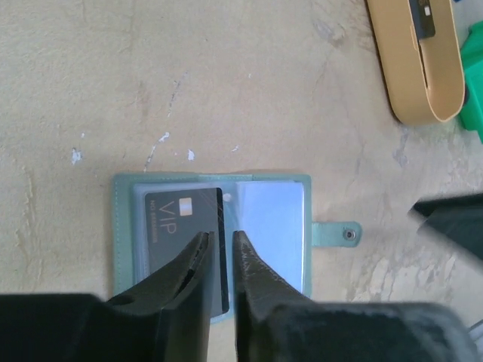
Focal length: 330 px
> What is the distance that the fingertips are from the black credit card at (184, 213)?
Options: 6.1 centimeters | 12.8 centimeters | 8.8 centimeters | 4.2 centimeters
6.1 centimeters
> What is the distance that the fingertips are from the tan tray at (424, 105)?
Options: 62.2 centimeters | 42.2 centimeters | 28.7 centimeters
28.7 centimeters
